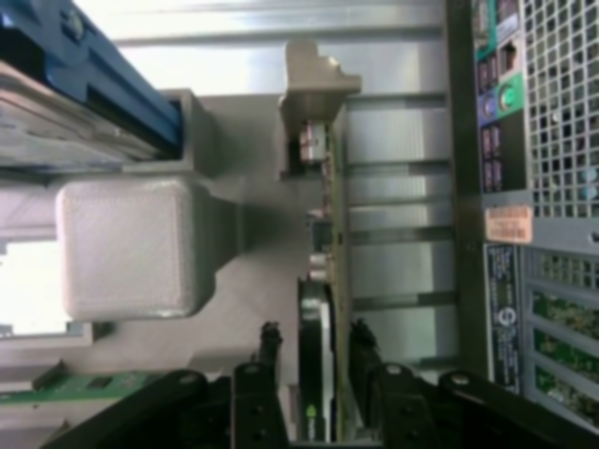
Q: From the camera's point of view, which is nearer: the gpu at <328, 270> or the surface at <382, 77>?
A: the gpu at <328, 270>
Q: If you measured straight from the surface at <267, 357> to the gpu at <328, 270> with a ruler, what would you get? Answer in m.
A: ~0.039 meters
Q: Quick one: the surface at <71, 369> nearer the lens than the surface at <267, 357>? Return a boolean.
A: false
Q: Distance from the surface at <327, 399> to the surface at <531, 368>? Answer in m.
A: ~0.138 meters
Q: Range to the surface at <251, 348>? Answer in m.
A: ~0.213 meters
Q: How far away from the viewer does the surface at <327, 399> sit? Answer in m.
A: ~0.139 meters
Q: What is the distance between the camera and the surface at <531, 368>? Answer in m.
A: ~0.205 meters
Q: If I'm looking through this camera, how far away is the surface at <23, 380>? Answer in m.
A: ~0.187 meters
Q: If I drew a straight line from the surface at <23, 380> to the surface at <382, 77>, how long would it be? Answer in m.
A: ~0.255 meters
